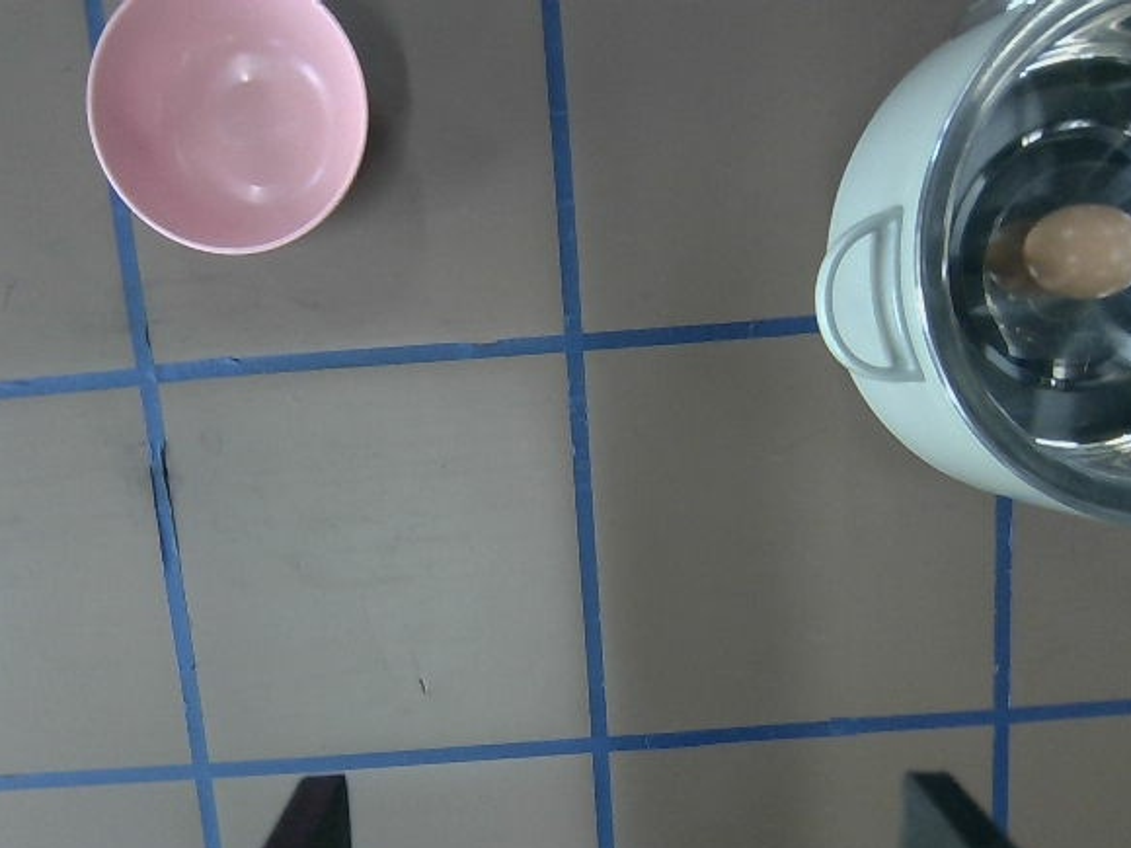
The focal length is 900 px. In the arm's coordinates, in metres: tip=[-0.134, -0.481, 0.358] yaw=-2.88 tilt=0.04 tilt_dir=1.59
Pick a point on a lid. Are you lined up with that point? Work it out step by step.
Lid: pixel (1044, 262)
Where the gripper would land: (577, 478)
Gap right in the picture ≈ 0.222 m
Gap up in the picture ≈ 0.113 m
Picture right, in the arm's axes = (cos(yaw), sin(yaw)) = (cos(-2.88), sin(-2.88)) = (-0.966, -0.259)
Picture up, in the arm's axes = (-sin(yaw), cos(yaw)) = (0.259, -0.966)
Move = gap right × picture right + gap up × picture up = 0.222 × (-0.966, -0.259) + 0.113 × (0.259, -0.966) = (-0.185, -0.167) m
Target = tip + move = (-0.134, -0.481) + (-0.185, -0.167) = (-0.319, -0.648) m
Length of the move = √((-0.185)² + (-0.167)²) = 0.249 m
Lined up (within 0.02 m)? 0.249 ≥ 0.02, so no
